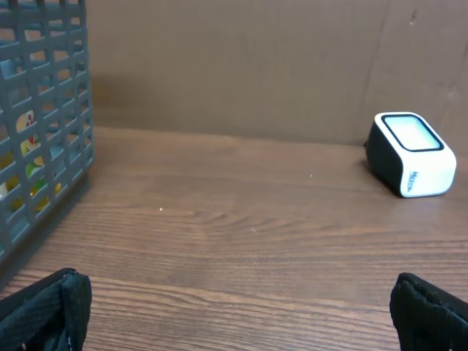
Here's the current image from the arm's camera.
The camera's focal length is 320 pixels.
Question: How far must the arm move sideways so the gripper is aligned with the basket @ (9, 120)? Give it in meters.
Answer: 0.180 meters to the left

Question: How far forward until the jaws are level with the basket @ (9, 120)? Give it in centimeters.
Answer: approx. 17.1 centimeters

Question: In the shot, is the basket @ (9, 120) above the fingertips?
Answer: yes

